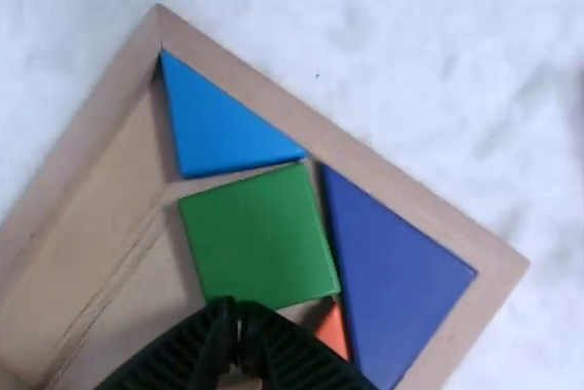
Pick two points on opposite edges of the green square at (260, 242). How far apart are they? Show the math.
True size ≈ 3.7 cm
Edges: (194, 262), (322, 225)
Size in the image = √((322 − 194)² + (262 − 225)²) = 133 px
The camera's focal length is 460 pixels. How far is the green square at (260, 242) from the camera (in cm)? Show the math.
Distance from the camera = focal length × true size ÷ size in the image = 460 × 3.7 ÷ 133 = 12.8 cm
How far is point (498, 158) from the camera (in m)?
0.13
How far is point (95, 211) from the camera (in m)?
0.14
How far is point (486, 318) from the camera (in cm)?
12.7
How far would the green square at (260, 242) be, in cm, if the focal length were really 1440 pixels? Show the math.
Distance from the camera = focal length × true size ÷ size in the image = 1440 × 3.7 ÷ 133 = 40.1 cm
